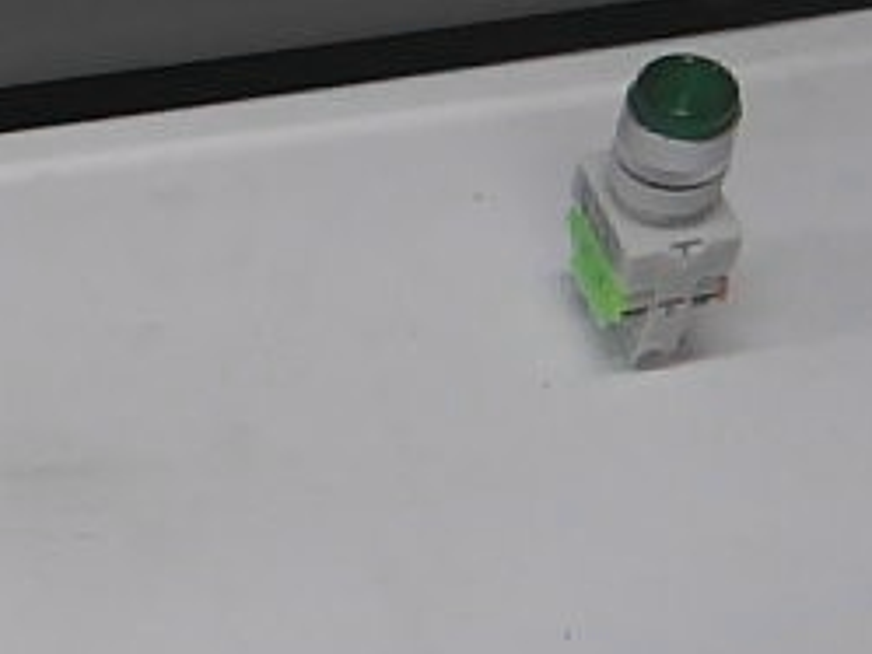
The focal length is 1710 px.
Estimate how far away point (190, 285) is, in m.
0.466
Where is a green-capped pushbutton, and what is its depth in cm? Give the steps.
Pixel: (684, 99)
Edges: (630, 86), (740, 108)
Span in pixels = sqrt((740 - 630)**2 + (108 - 86)**2) = 112 px
Real span ~ 2.5 cm
Distance from the camera = focal length * real span / span in pixels = 1710 * 2.5 / 112 = 38.2 cm
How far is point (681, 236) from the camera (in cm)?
41.1
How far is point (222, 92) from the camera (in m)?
0.515
